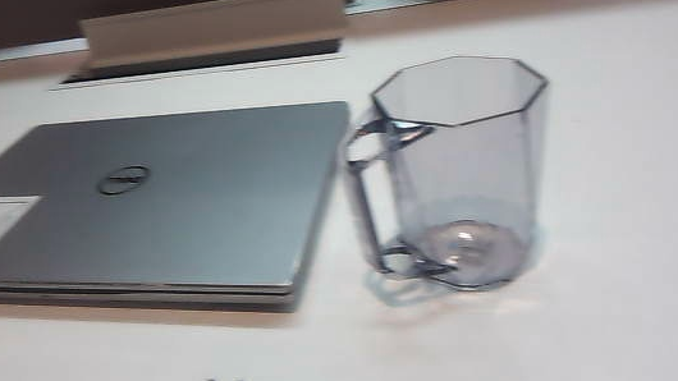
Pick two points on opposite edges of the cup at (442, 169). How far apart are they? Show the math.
Real size ≈ 12.0 cm
Opposite edges: (433, 282), (451, 58)
Size in pixels = √((451 − 433)² + (282 − 58)²) = 225 px
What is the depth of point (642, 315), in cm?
27.3
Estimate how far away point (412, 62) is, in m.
0.590
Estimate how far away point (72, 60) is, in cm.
85.9
